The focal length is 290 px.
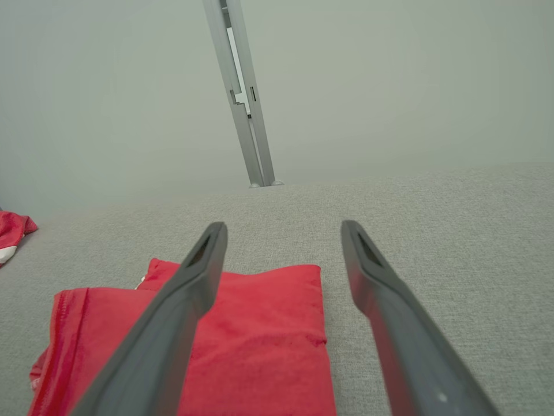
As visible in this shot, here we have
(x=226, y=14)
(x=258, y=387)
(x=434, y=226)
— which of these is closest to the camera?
(x=258, y=387)

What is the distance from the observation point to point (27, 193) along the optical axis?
976mm

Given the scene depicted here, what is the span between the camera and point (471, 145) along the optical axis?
712 mm

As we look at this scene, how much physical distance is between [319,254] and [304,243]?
2.6cm

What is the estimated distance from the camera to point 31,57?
2.428ft

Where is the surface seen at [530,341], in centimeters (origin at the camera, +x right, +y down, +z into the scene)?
(17.5, 9.2, 19.2)

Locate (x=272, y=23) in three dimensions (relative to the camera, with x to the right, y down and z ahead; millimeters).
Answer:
(-10, -418, 638)

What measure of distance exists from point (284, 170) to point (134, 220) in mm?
452

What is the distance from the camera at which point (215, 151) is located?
2.664ft

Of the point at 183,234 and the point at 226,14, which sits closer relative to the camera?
the point at 183,234

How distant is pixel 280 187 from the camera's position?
488mm

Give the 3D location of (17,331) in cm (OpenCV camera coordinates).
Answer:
(-27.6, 13.2, 28.9)

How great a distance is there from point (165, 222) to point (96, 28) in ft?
2.00

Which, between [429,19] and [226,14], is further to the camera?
[226,14]

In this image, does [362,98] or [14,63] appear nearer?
[362,98]

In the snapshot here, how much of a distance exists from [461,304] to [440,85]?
1.988 ft

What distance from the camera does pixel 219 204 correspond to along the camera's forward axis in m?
0.46

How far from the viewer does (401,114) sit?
27.44 inches

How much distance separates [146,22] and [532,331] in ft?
2.85

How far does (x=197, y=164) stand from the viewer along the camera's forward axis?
84.0 centimetres

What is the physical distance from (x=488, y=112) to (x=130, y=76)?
2.943 ft

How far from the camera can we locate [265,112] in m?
0.74

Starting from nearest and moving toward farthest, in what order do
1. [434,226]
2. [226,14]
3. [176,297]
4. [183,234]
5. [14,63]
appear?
[176,297]
[434,226]
[183,234]
[226,14]
[14,63]
